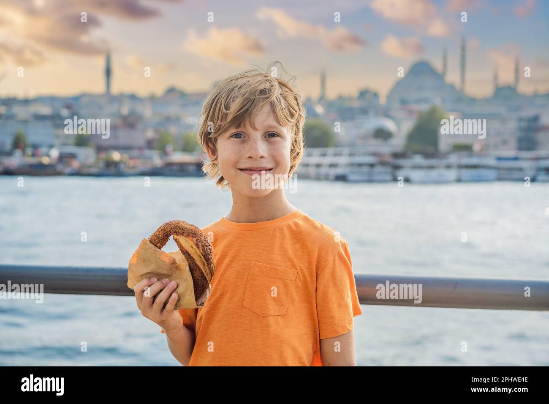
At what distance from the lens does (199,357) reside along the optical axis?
0.84m

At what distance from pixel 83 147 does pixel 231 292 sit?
52.3 m

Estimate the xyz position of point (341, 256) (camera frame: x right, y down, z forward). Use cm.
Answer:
(9, 8, 81)

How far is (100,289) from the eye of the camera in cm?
97

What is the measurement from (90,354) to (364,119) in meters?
59.7

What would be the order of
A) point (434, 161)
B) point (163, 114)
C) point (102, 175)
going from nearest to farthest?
1. point (434, 161)
2. point (102, 175)
3. point (163, 114)

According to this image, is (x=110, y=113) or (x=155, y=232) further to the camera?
(x=110, y=113)

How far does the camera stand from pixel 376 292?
910mm

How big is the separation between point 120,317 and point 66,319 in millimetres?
681

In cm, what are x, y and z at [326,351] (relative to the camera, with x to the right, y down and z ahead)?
(7, 21, 81)

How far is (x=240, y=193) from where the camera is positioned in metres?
0.87

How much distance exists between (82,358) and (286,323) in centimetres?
504

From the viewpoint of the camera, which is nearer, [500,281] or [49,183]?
[500,281]

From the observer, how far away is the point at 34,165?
129ft

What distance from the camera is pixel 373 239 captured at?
1425 cm

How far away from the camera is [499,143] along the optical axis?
48.0 m

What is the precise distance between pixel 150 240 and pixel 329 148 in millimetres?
42965

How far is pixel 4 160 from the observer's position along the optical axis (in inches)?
1693

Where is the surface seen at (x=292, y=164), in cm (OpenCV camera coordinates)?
(3, -6, 97)

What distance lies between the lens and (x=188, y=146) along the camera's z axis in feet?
155

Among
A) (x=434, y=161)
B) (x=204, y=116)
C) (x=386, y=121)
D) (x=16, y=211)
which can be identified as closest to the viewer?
(x=204, y=116)

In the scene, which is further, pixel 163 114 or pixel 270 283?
pixel 163 114

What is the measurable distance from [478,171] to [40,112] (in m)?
44.7
